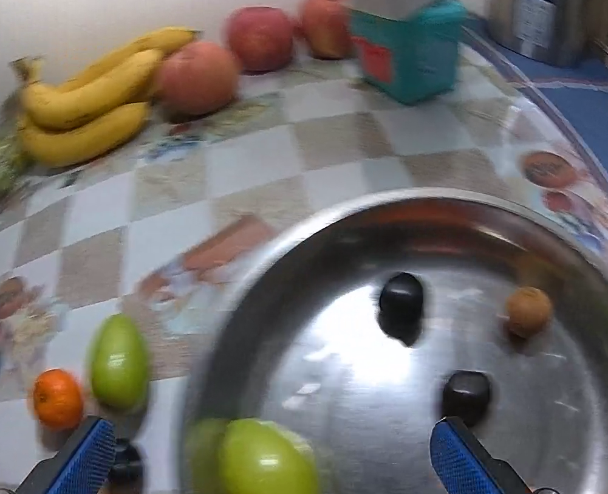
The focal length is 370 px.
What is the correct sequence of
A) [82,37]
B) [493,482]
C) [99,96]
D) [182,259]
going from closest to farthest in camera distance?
[493,482] < [182,259] < [99,96] < [82,37]

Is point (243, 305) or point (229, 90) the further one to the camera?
point (229, 90)

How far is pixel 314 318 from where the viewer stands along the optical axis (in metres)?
0.19

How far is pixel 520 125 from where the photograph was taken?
0.851 ft

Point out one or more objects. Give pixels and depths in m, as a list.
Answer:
- green fruit (269,475): 0.121 m

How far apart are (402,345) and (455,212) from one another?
0.07 metres

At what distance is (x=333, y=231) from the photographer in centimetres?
18.8

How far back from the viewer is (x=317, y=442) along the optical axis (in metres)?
0.16

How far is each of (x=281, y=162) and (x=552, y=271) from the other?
0.19 meters

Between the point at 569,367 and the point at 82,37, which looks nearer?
the point at 569,367

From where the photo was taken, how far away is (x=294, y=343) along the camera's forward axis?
183 mm

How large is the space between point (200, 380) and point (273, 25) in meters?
0.32

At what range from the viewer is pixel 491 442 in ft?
0.47

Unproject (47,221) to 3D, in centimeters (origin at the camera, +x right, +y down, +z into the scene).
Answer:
(-23.1, -3.3, 28.2)

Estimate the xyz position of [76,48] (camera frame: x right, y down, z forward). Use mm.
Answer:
(-268, -263, 354)

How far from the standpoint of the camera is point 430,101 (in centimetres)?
28.8

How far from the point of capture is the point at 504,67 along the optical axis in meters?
0.32

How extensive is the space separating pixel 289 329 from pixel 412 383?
2.66 inches
